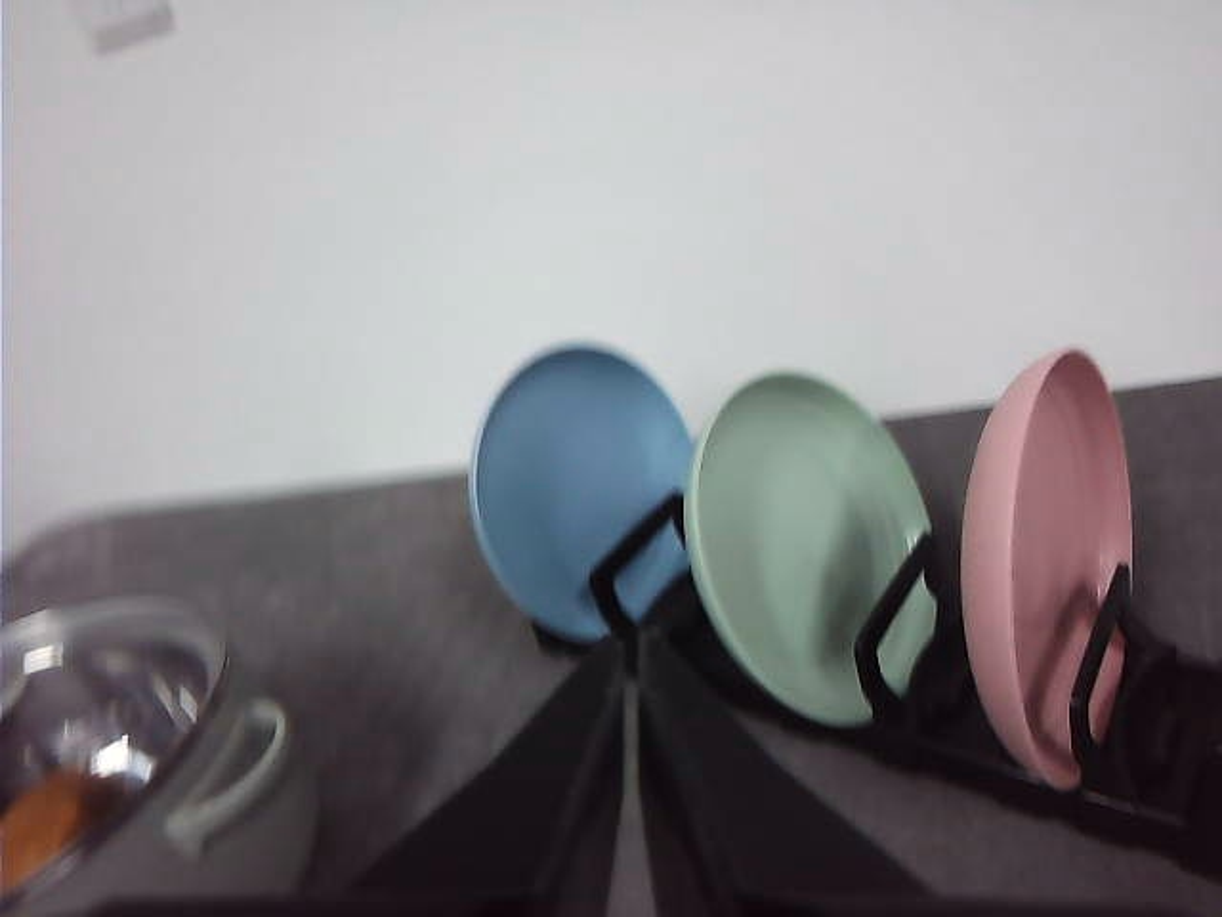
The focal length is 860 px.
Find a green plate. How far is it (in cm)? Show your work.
Position in the image: (804, 547)
Edges: (776, 375), (847, 729)
Size in pixels = sqrt((847 - 776)^2 + (729 - 375)^2) = 361 px
True size: about 19.6 cm
Distance = focal length * true size / size in pixels = 860 * 19.6 / 361 = 46.7 cm
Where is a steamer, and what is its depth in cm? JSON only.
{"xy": [134, 757], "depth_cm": 52.2}
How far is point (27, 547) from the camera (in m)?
0.995
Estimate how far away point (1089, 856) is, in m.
0.392
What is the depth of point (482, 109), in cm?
72.8
